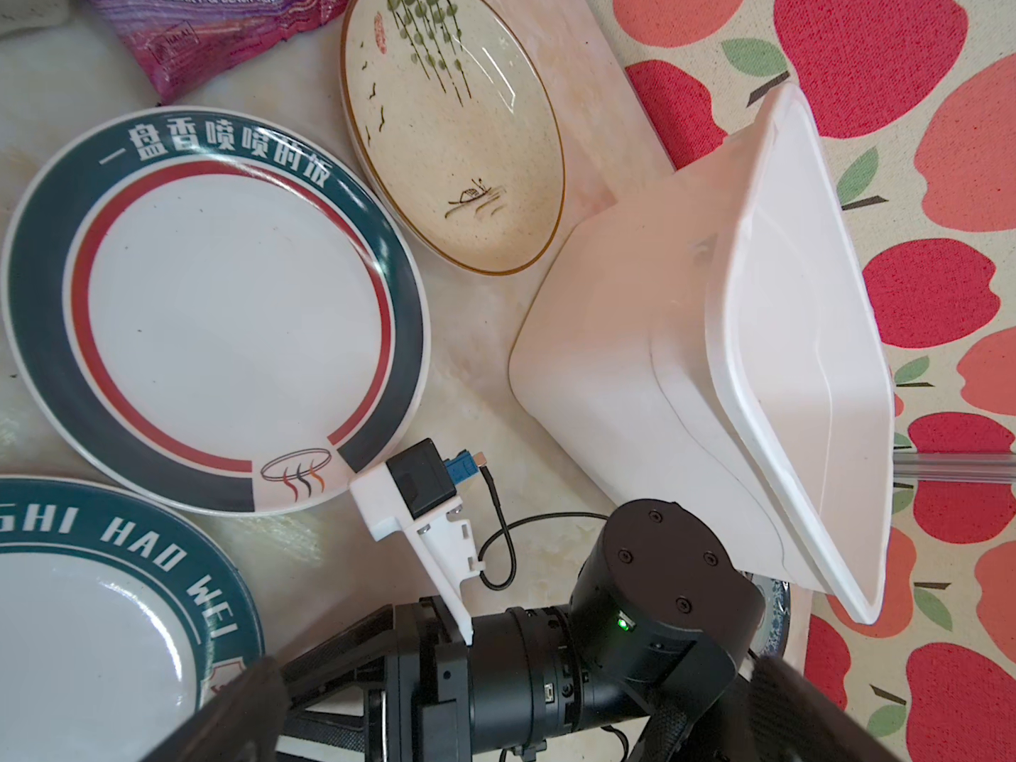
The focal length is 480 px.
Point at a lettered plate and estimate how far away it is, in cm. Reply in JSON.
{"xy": [218, 312], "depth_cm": 22.8}
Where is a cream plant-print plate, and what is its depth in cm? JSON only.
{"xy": [454, 132], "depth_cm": 33.0}
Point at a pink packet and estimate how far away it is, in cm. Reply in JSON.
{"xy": [189, 34], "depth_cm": 20.7}
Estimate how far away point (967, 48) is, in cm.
42.4
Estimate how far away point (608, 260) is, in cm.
33.0
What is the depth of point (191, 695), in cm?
21.2
